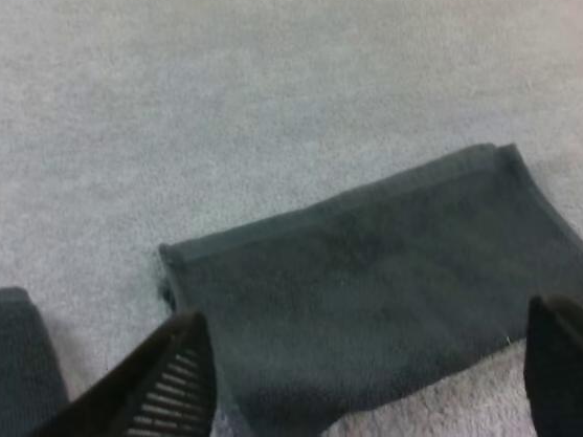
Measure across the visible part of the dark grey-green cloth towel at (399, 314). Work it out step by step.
Physical size ≈ 12.9 cm
Edge pixels: (358, 188), (422, 386)
Apparent size = √((422 − 358)² + (386 − 188)²) = 208 px
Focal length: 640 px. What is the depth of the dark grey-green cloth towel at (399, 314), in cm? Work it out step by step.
Depth = focal length × physical size / apparent size = 640 × 12.9 / 208 = 39.7 cm
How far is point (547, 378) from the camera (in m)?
0.097
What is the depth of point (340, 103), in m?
0.449
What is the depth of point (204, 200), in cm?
37.0
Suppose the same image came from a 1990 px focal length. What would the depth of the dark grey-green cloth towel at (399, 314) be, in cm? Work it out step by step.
Depth = focal length × physical size / apparent size = 1990 × 12.9 / 208 = 123.4 cm
